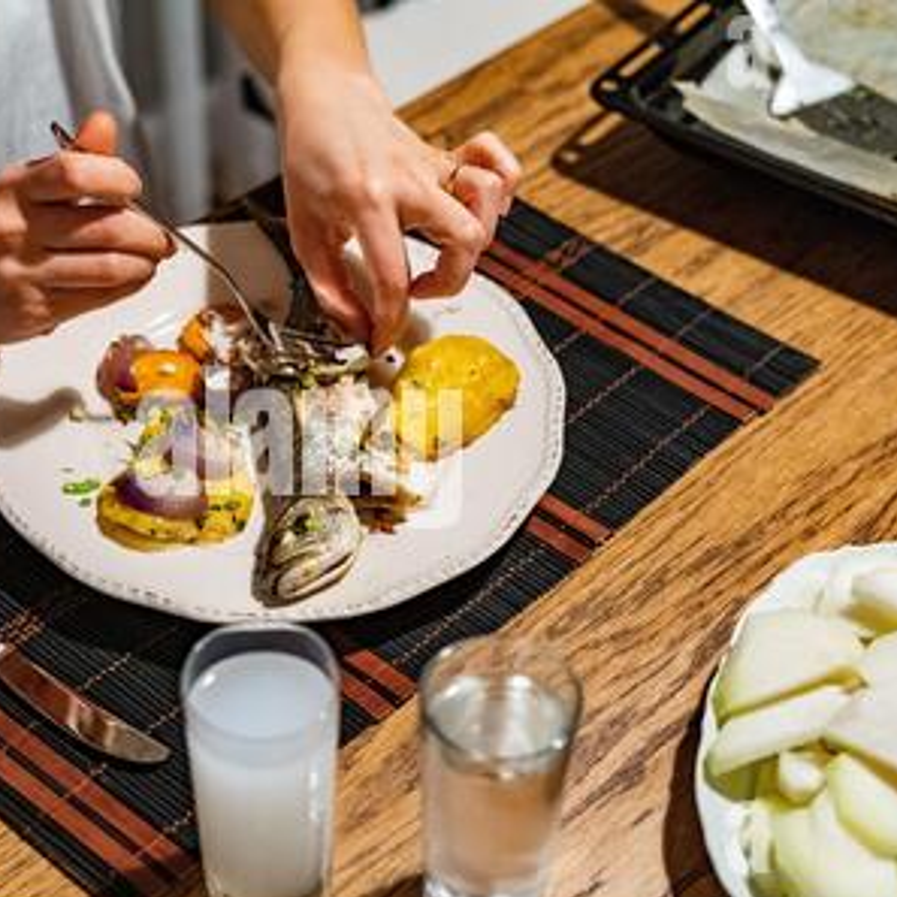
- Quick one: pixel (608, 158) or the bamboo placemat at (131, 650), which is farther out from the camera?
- My answer is pixel (608, 158).
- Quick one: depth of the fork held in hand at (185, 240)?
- Looks like 1140 mm.
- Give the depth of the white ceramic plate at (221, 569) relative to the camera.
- Close to 1078 mm.
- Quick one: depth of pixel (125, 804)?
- 1015 mm.
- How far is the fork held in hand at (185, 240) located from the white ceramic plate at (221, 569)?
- About 162 mm apart.
